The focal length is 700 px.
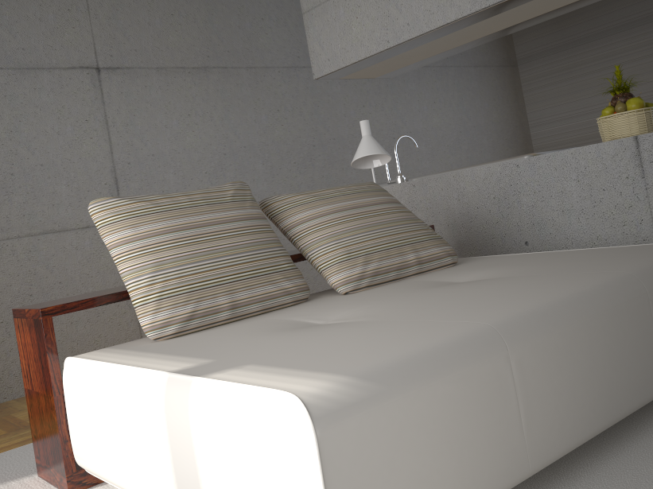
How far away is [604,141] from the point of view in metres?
4.08

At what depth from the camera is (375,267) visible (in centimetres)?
322

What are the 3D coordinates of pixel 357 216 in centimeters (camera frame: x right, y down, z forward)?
(15, -14, 340)

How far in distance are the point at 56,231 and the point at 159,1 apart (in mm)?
2117

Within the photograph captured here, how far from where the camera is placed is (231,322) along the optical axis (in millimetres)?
2876

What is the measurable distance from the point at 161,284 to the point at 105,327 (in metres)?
2.79

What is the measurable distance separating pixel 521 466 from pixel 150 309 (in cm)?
145

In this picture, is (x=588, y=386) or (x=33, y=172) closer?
(x=588, y=386)

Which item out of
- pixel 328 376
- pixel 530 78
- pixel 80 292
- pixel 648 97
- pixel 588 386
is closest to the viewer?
pixel 328 376

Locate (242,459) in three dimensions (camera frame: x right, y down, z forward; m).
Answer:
(-0.20, 0.51, 1.71)

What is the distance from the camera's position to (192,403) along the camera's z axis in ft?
6.19

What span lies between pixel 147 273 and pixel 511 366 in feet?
4.83

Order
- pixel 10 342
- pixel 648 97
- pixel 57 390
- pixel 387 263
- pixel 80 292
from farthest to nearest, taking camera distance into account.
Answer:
pixel 648 97, pixel 80 292, pixel 10 342, pixel 387 263, pixel 57 390

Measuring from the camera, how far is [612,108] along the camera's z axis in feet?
13.2

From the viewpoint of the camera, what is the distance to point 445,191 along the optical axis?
4.71 meters

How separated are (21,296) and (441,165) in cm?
458

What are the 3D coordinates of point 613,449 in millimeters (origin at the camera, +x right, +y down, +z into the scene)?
(906, 644, 2294)

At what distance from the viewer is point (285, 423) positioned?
1.55 m

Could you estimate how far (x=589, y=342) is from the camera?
7.10 ft

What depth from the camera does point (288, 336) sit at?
7.54 feet

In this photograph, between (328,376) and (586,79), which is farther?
(586,79)

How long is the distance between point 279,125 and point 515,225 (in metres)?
2.80

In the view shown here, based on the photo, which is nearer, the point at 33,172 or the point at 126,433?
the point at 126,433
